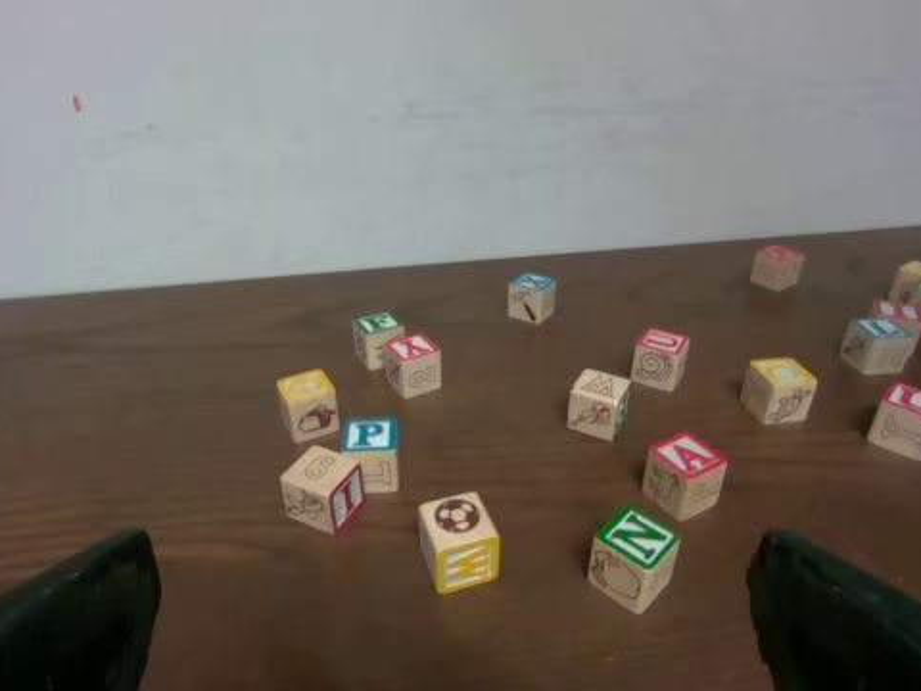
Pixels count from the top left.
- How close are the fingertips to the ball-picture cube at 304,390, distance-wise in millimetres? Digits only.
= 301
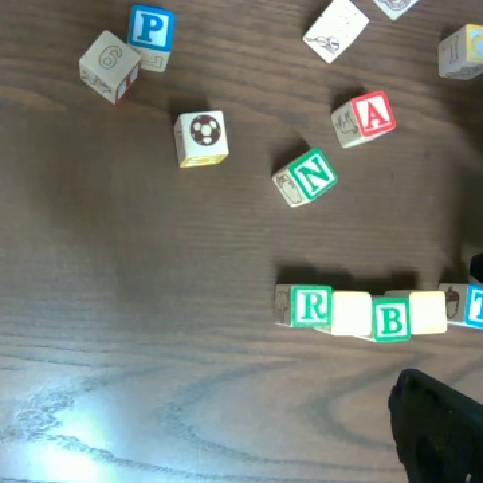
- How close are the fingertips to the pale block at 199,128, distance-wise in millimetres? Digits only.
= 228
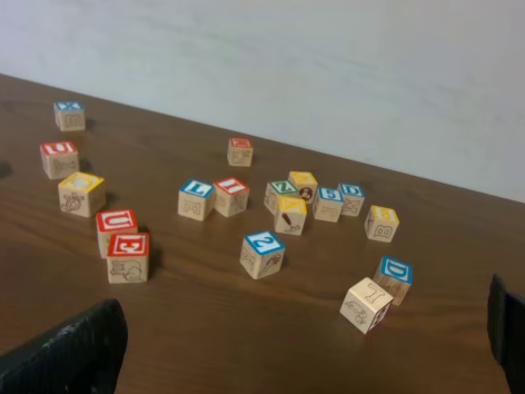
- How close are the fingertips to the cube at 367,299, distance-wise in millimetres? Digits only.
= 225
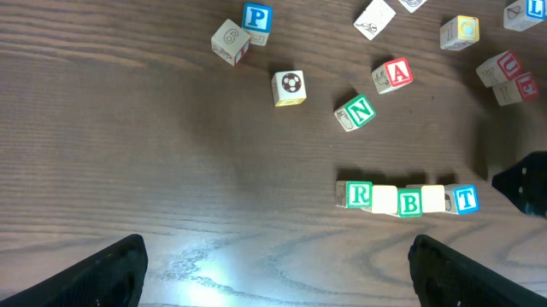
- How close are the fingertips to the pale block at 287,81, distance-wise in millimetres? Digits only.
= 228
